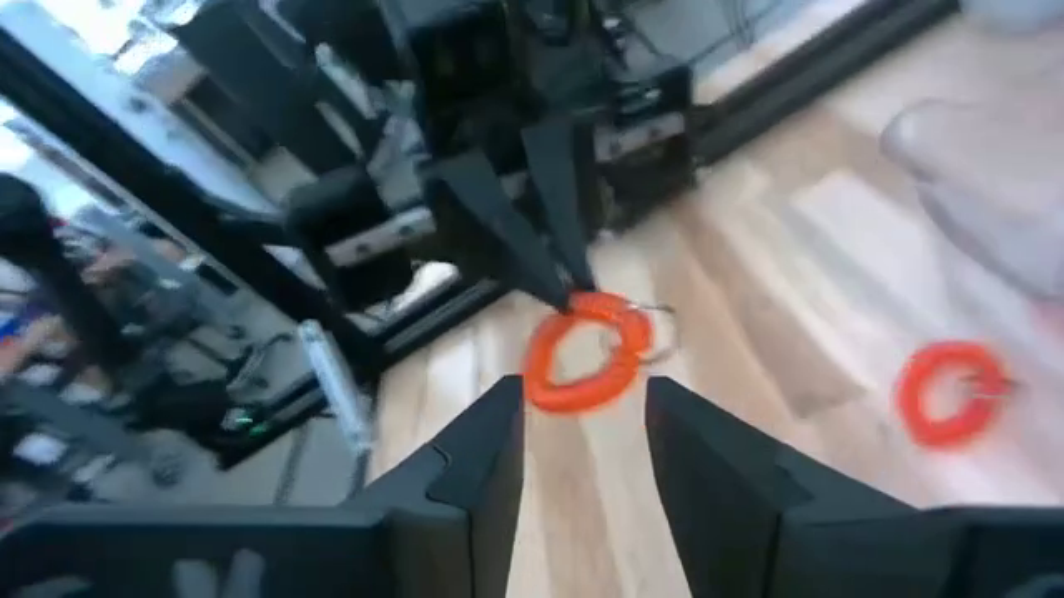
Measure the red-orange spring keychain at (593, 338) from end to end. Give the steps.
Physical size ≈ 4.2 cm
Opposite edges: (555, 410), (616, 296)
Apparent size = √((616 - 555)² + (410 - 296)²) = 129 px
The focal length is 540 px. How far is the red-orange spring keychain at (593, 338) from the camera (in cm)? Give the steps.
Distance from the camera = focal length · physical size / apparent size = 540 · 4.2 / 129 = 17.6 cm
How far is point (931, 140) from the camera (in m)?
0.389
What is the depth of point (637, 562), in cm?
31.2
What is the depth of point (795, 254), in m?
0.393
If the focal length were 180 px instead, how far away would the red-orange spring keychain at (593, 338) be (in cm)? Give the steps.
Distance from the camera = focal length · physical size / apparent size = 180 · 4.2 / 129 = 5.9 cm
